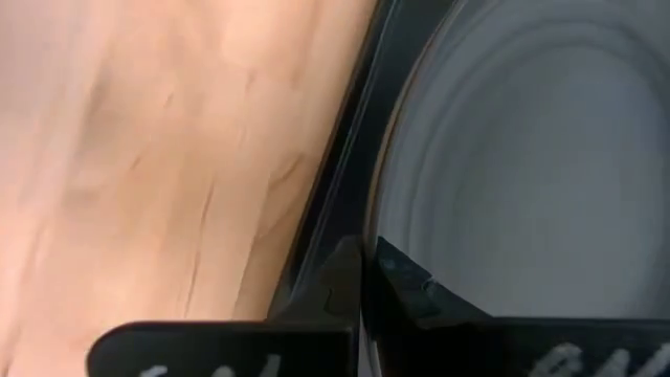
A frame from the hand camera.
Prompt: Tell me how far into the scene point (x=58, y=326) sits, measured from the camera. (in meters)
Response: 0.155 meters

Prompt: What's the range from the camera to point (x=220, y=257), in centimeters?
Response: 18.0 centimeters

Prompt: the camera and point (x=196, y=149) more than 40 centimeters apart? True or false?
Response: false

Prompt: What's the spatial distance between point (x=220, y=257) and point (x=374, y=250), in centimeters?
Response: 11.3 centimeters

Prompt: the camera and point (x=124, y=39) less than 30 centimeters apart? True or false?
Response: true

